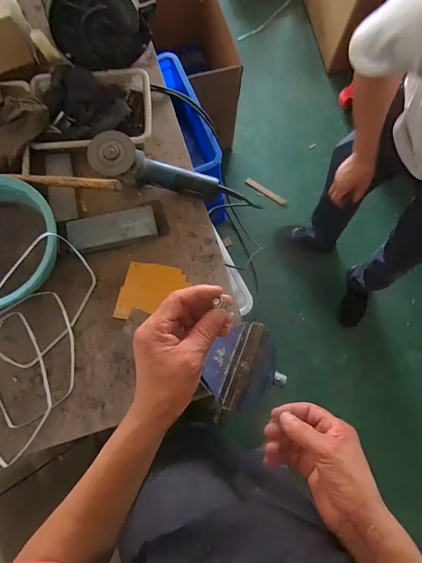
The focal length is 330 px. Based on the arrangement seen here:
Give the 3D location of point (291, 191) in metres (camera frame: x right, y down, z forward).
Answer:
(0.437, -0.487, 1.786)

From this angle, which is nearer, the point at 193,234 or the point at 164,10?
the point at 193,234

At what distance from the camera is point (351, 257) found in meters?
1.61

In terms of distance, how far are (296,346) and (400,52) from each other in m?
1.24

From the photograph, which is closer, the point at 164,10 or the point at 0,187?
the point at 0,187

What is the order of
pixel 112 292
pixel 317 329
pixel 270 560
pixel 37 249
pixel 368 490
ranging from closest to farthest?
1. pixel 270 560
2. pixel 368 490
3. pixel 37 249
4. pixel 112 292
5. pixel 317 329

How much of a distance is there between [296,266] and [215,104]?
0.79 metres

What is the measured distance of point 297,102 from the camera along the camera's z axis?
181.6cm

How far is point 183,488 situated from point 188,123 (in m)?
1.13

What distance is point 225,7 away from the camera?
1989 millimetres

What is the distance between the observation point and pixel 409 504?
163.2cm

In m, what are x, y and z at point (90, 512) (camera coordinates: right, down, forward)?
(-0.110, 0.212, 0.301)

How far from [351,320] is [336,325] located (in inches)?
2.65

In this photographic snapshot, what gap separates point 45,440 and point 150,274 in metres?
0.42

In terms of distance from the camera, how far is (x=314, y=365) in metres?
1.50

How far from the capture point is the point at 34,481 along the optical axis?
859 mm

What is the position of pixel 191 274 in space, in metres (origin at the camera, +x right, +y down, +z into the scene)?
(-0.045, -0.017, 0.770)

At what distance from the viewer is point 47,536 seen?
312mm

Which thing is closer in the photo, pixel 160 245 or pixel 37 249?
pixel 37 249

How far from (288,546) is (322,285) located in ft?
4.14

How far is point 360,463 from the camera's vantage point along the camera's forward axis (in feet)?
1.11

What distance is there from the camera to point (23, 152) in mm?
795

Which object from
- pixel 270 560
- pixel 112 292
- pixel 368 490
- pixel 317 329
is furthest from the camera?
pixel 317 329
